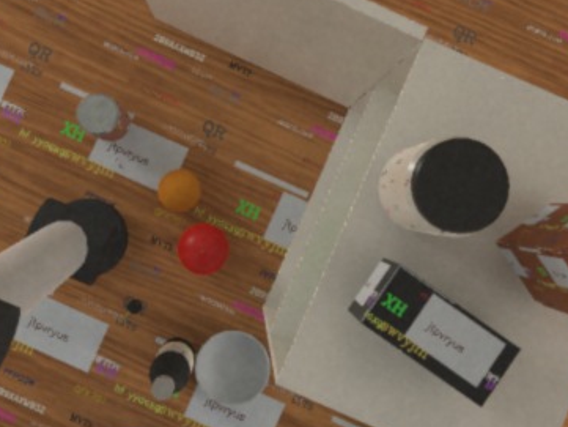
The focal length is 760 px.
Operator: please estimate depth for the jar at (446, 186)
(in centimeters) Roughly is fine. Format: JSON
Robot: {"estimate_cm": 61}
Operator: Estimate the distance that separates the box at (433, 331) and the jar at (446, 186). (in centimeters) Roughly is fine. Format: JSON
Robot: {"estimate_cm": 14}
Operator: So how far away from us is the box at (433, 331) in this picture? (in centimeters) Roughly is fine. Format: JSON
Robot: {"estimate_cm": 67}
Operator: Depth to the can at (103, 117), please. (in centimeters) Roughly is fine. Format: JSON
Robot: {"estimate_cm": 115}
